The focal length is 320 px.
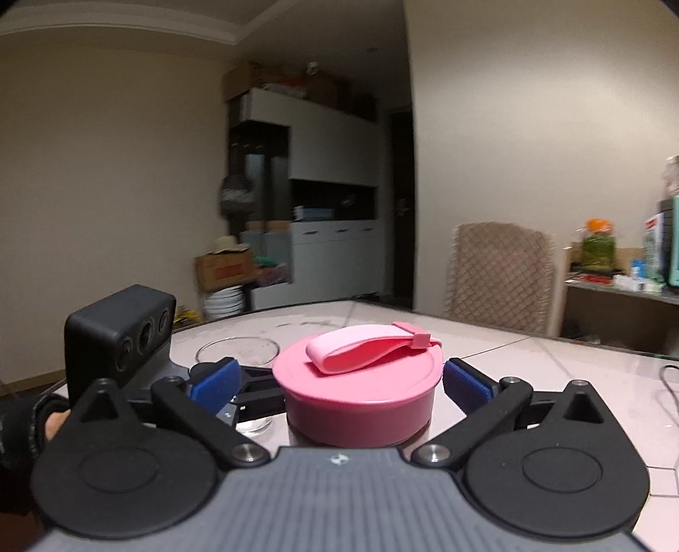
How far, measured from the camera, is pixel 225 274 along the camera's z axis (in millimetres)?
2133

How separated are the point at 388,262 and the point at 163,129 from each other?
2.536m

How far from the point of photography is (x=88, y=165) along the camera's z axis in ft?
4.987

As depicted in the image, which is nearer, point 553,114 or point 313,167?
point 553,114

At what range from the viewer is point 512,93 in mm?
1053

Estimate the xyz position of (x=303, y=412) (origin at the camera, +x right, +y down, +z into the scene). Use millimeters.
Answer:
(-16, 53, 126)

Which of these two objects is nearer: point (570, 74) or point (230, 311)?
point (570, 74)

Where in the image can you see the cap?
[357, 382]

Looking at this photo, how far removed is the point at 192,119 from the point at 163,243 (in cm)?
99.0

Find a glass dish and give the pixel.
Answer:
(238, 353)

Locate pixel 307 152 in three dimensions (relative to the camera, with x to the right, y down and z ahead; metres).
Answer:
(-0.284, -1.126, 2.482)

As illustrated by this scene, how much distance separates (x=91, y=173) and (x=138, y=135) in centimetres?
44.8

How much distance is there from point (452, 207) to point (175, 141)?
1.984 m

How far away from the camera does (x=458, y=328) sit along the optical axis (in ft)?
2.017

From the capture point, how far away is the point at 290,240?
2472 millimetres

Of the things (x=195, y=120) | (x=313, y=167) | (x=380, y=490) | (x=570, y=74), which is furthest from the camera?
(x=313, y=167)

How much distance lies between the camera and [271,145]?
2.450 metres

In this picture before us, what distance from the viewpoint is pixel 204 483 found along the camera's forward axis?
4.4 centimetres

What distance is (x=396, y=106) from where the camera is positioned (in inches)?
113.43
